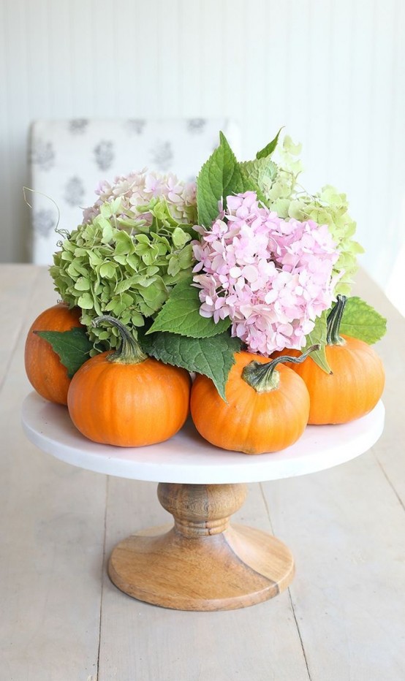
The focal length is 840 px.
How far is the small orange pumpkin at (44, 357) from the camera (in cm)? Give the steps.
Opposite edges: (60, 303), (44, 398)
Actual size ~ 11.1 cm
Size in pixels = sqrt((60 - 44)**2 + (398 - 303)**2) = 96 px
Depth = focal length * actual size / size in pixels = 840 * 11.1 / 96 = 97.1 cm
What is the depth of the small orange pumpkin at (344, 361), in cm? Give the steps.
Opposite edges: (337, 297), (375, 406)
Actual size ~ 12.9 cm
Size in pixels = sqrt((375 - 337)**2 + (406 - 297)**2) = 115 px
Depth = focal length * actual size / size in pixels = 840 * 12.9 / 115 = 94.2 cm
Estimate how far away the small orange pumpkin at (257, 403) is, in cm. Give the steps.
Opposite edges: (189, 403), (309, 403)
Actual size ~ 12.3 cm
Size in pixels = 309 - 189 = 120 px
Depth = focal length * actual size / size in pixels = 840 * 12.3 / 120 = 86.1 cm
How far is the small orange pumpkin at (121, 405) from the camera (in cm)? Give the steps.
Opposite edges: (67, 400), (189, 400)
Actual size ~ 12.7 cm
Size in pixels = 189 - 67 = 122 px
Depth = focal length * actual size / size in pixels = 840 * 12.7 / 122 = 87.4 cm
